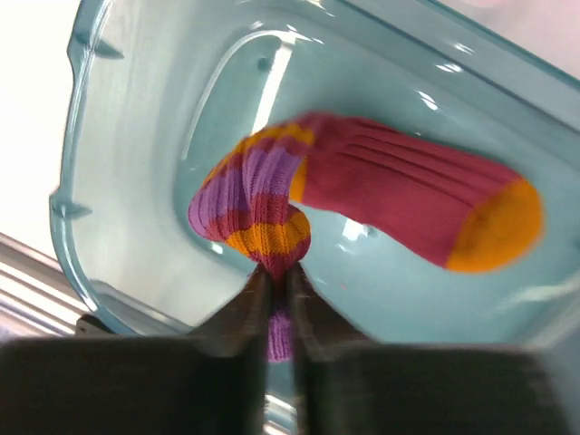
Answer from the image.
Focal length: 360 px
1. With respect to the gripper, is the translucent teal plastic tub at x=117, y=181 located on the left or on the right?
left
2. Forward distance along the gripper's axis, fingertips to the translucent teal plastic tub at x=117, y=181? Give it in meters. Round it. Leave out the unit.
0.13
